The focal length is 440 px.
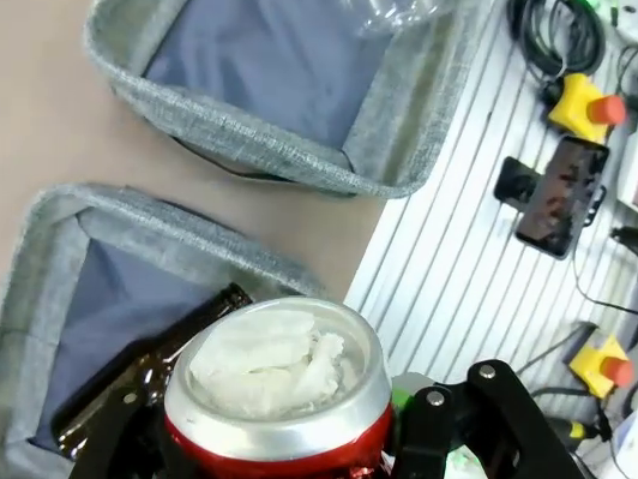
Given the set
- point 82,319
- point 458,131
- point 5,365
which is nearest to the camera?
point 5,365

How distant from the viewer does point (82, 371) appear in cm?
31.0

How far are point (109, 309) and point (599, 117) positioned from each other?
1.880 ft

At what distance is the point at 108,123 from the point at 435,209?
0.369 metres

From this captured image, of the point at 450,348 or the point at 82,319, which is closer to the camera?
the point at 82,319

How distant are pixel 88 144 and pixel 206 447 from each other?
0.292 meters

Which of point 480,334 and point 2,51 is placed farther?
point 480,334

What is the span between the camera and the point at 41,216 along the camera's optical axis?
0.790 ft

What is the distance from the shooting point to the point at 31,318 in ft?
0.936

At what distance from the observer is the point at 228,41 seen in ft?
0.999

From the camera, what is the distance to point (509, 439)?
89 mm

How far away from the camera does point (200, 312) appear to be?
310mm

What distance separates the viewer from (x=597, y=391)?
509 mm

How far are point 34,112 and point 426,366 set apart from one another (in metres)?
0.505

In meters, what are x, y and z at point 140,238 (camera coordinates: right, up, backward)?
(-0.133, 0.001, -0.306)

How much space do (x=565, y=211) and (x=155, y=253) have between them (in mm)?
418

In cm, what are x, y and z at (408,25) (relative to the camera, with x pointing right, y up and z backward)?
(7.6, 17.7, -32.8)

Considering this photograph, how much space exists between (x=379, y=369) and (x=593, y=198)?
0.442 metres

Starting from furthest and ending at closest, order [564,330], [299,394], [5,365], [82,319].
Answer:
[564,330] → [82,319] → [5,365] → [299,394]

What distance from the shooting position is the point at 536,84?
20.42 inches

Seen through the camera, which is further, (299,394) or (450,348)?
(450,348)

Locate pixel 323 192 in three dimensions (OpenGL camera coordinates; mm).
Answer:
(3, 36, -335)

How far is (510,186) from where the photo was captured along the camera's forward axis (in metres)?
0.520
